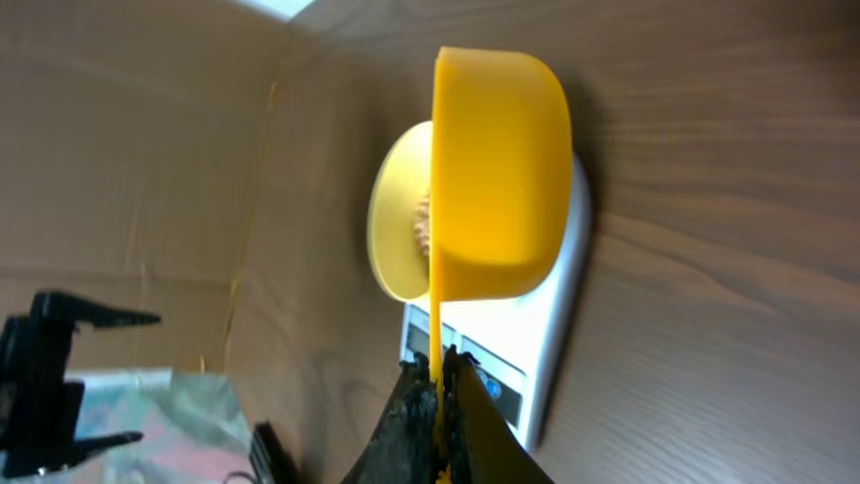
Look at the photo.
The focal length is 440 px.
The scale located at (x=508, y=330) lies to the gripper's right.
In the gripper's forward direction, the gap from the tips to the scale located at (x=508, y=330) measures seventeen centimetres.
